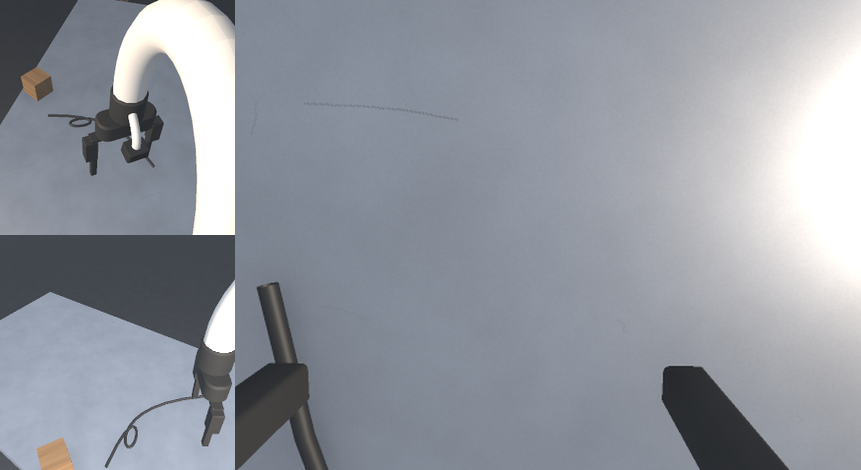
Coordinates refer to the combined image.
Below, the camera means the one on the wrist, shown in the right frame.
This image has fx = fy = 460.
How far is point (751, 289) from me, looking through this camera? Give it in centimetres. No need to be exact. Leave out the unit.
15
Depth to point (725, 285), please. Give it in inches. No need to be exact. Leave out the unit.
6
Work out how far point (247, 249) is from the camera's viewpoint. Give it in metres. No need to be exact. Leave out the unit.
0.15
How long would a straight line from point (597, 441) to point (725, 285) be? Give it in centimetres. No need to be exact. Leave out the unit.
7
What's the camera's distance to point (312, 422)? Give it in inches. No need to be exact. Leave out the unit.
6
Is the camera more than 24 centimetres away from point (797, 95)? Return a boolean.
false
